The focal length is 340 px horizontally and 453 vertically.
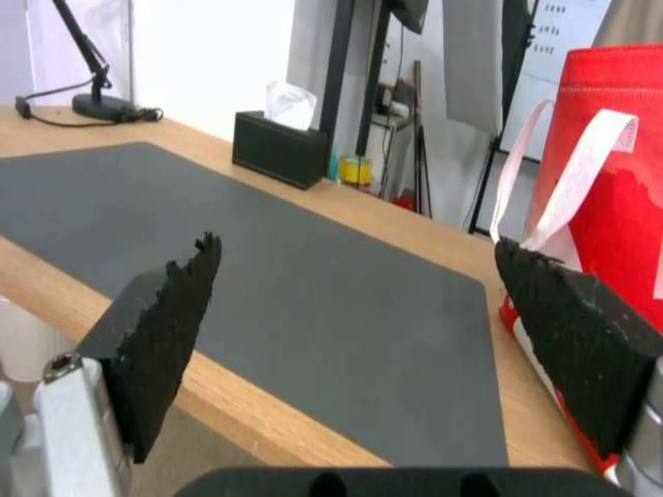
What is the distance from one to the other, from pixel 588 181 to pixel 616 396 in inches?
10.46

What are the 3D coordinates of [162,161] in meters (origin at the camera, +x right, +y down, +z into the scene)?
(-0.367, -0.148, 0.713)

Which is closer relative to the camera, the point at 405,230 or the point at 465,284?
the point at 465,284

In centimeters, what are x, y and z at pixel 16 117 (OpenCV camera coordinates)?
(-68.9, -22.3, 71.8)

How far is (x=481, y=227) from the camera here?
9.503 feet

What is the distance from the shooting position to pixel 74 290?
0.365 m

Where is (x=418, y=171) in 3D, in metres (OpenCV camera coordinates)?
(0.738, -0.527, 2.892)

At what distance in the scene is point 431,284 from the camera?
56.3 centimetres

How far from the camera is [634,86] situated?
264mm

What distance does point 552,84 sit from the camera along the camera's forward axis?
8.170 feet

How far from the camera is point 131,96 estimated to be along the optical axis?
1073mm

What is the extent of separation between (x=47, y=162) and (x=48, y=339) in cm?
85.3

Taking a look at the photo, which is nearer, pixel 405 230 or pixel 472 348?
pixel 472 348

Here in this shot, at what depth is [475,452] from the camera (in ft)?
1.042

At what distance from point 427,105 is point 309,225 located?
2.719 metres

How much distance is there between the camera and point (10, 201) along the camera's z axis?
1.522ft

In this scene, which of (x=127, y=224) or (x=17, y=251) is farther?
(x=127, y=224)

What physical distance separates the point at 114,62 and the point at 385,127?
1392mm

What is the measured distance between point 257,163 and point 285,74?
0.742 ft

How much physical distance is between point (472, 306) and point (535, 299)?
462mm

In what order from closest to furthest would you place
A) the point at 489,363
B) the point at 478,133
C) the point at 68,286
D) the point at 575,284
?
the point at 575,284 < the point at 68,286 < the point at 489,363 < the point at 478,133

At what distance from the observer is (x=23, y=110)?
0.720 meters

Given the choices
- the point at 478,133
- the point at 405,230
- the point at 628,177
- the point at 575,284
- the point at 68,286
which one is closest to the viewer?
the point at 575,284
